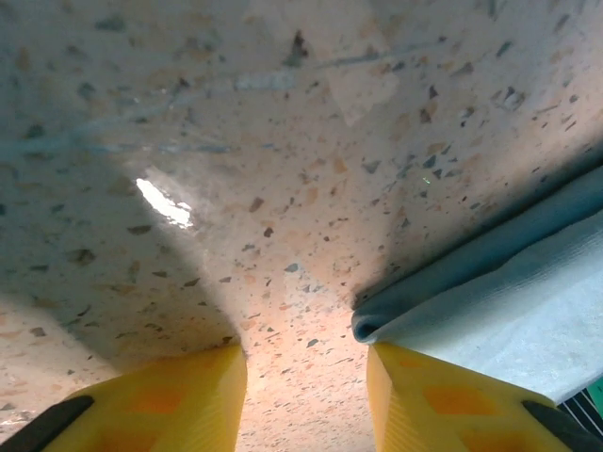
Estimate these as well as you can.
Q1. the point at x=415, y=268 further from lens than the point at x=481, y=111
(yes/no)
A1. Yes

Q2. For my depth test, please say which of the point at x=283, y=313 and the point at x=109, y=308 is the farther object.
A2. The point at x=283, y=313

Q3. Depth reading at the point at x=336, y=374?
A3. Roughly 12.9 cm

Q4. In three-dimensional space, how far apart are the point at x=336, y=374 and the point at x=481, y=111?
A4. Roughly 10.1 cm

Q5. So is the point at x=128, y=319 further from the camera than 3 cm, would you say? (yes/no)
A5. Yes

